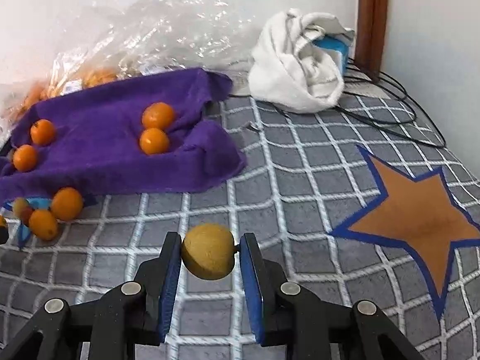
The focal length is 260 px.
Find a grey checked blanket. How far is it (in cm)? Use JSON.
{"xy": [305, 178], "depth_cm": 23.5}
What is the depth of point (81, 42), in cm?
43.5
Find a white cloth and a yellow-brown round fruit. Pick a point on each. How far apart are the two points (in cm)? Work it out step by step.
White cloth: pixel (291, 73), depth: about 28.4 cm
Yellow-brown round fruit: pixel (208, 245), depth: about 10.3 cm
Difference in the image plane: about 18.3 cm
Depth difference = 28.4 - 10.3 = 18.1 cm
Distance = sqrt(difference in the image plane^2 + depth difference^2) = sqrt(18.3^2 + 18.1^2) = 25.7 cm
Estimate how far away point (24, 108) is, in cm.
42.7
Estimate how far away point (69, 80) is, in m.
0.446
